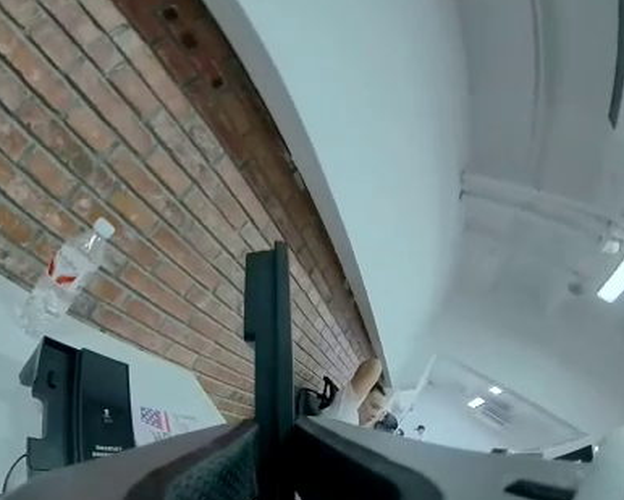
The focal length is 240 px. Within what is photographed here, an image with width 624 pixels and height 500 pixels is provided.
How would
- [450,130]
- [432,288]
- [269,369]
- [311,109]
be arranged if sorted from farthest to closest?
1. [432,288]
2. [450,130]
3. [311,109]
4. [269,369]

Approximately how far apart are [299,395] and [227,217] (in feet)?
3.182

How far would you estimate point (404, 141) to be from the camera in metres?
0.996

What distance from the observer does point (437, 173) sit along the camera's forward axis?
139.9 centimetres

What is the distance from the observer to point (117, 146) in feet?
1.323

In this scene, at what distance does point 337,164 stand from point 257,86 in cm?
29.4

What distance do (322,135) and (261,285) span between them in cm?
62.2

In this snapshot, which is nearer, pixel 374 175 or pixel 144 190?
pixel 144 190

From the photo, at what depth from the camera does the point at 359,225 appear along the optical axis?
90.3 cm

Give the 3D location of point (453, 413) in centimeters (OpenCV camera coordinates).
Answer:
(310.7, 321.4, 415.4)

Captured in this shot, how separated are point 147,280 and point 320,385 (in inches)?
50.86

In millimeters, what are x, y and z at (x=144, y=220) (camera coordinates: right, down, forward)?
(-372, -80, 482)

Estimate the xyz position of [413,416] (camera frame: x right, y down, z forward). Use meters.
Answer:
(2.232, 3.315, 4.251)

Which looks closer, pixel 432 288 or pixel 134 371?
pixel 134 371

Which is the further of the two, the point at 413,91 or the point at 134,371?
the point at 413,91

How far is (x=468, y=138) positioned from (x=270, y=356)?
7.521 feet

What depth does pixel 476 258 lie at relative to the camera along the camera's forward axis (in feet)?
8.540

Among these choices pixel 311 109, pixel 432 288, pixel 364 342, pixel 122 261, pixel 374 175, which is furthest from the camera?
pixel 432 288

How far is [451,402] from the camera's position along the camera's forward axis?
4.356 m

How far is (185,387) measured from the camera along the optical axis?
52.4 cm

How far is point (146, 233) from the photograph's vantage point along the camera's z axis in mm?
490

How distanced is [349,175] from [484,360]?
276.4 centimetres

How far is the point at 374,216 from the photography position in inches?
37.77
